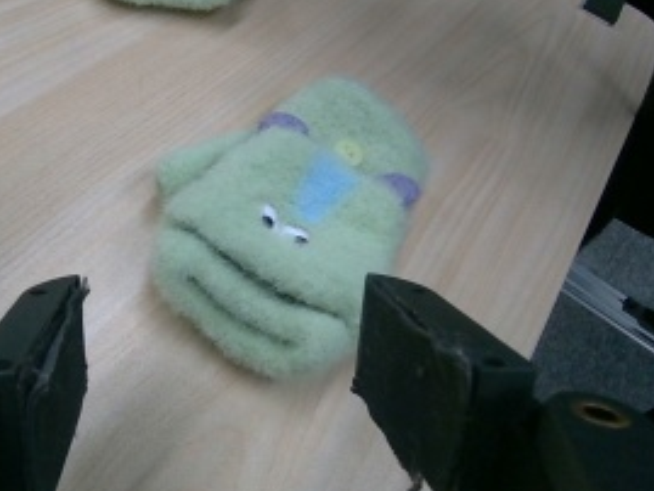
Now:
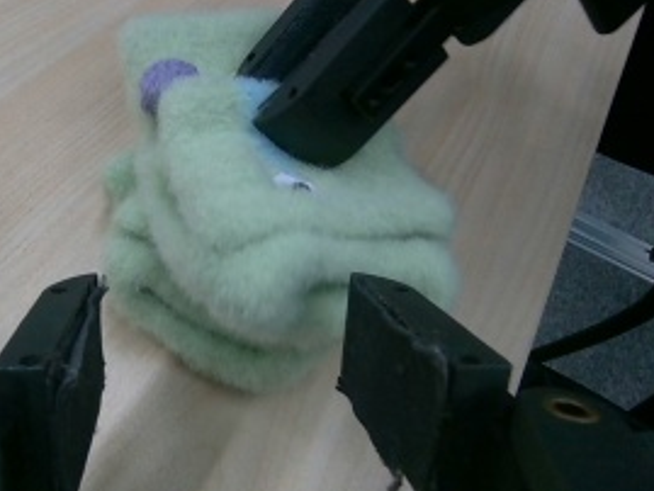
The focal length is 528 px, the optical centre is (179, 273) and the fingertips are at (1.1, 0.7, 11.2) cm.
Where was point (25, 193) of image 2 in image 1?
[79, 175]
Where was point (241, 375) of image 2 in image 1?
[271, 364]
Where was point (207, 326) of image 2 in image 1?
[243, 318]
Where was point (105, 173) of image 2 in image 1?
[158, 167]
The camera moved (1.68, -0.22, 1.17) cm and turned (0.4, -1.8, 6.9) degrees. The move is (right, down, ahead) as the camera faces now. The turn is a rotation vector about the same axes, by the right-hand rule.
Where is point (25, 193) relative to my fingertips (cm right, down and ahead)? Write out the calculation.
Match in image 1: (79, 175)
Lens distortion: small
With the camera's turn undone = (79, 175) rotated by (-0.4, 1.8, -6.9) degrees = (85, 191)
Disparity in x = 85 - 25 = 60 px
Pixels from centre = 85 - 179 = -94 px
Depth = (focal length * move right - pixels from centre * move ahead) / disparity = (528 * 1.68 - (-94) * 1.17) / 60 = (887.04 - (-109.98)) / 60 = 997.02 / 60 = 16.6 cm
Right of the camera = (x - centre x) * depth / focal length = (25 - 179) * 16.6 / 528 = -4.8 cm
Down from the camera = (y - centre y) * depth / focal length = (193 - 273) * 16.6 / 528 = -2.5 cm
Offset = (right, down, depth) - fingertips = (-4.8, -2.5, 16.6) - (1.1, 0.7, 11.2) = (-5.9, -3.2, 5.4) cm
Between the fingers? no
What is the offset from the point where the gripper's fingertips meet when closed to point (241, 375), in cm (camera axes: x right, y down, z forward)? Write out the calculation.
Match in image 1: (271, 364)
Lens distortion: small
With the camera's turn undone = (271, 364) rotated by (-0.4, 1.8, -6.9) degrees = (299, 356)
Disparity in x = 299 - 241 = 58 px
Pixels from centre = 299 - 179 = 120 px
Depth = (focal length * move right - pixels from centre * move ahead) / disparity = (528 * 1.68 - 120 * 1.17) / 58 = (887.04 - 140.4) / 58 = 746.64 / 58 = 12.9 cm
Right of the camera = (x - centre x) * depth / focal length = (241 - 179) * 12.9 / 528 = 1.5 cm
Down from the camera = (y - centre y) * depth / focal length = (375 - 273) * 12.9 / 528 = 2.5 cm
Offset = (right, down, depth) - fingertips = (1.5, 2.5, 12.9) - (1.1, 0.7, 11.2) = (0.4, 1.8, 1.7) cm
Between the fingers? no
